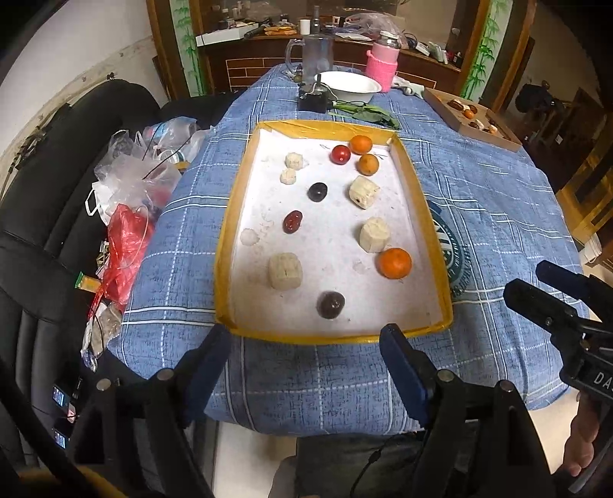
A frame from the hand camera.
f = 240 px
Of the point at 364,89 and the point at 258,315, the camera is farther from the point at 364,89.
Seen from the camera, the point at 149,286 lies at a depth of 8.9 in.
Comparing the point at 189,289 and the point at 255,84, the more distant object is the point at 255,84.
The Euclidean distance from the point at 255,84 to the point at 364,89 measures 11.0 in.
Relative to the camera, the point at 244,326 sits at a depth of 8.7 in.
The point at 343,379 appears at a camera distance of 7.8 in.
